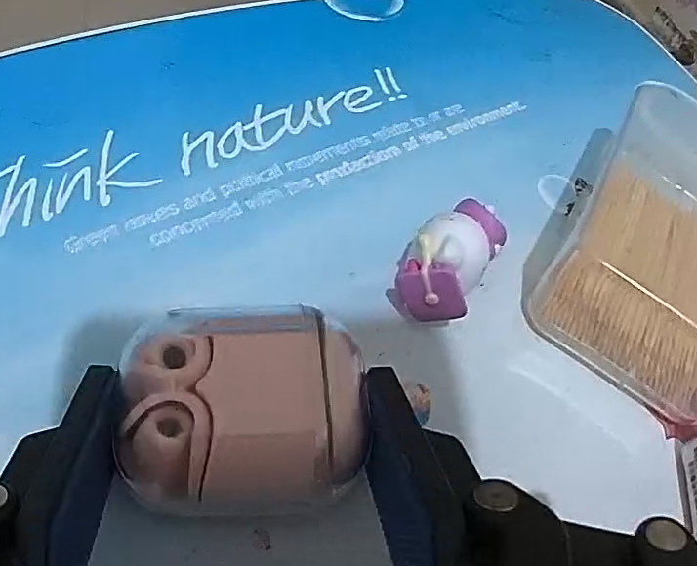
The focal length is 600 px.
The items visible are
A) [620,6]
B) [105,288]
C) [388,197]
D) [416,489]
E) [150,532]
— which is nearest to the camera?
[416,489]

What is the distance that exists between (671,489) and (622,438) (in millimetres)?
20

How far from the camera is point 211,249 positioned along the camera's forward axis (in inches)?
5.99

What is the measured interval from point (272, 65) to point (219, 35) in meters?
0.03

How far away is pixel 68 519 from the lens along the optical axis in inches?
3.01

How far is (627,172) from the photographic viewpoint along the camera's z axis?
182 millimetres

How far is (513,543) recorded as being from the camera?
0.07m

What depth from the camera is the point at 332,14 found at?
221 millimetres

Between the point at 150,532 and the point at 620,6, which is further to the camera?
the point at 620,6

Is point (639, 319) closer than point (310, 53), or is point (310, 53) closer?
point (639, 319)

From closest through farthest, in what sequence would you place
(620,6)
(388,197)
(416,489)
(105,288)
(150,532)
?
1. (416,489)
2. (150,532)
3. (105,288)
4. (388,197)
5. (620,6)

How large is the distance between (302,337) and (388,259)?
0.06 meters

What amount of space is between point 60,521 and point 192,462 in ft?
0.09

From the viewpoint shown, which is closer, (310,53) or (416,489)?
(416,489)

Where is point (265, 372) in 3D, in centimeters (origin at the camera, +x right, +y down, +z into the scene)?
(-1.4, 1.6, 10.4)

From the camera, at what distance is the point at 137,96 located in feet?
0.59

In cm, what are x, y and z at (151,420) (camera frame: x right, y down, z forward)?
(-3.3, 2.4, 9.8)

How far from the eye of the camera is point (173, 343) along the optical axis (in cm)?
10.5

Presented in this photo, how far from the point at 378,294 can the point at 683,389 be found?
0.09 meters

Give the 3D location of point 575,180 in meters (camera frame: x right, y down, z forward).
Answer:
(0.076, -0.032, 0.188)

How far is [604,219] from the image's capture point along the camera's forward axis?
166 millimetres

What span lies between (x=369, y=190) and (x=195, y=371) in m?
0.09

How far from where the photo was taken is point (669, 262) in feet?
0.53
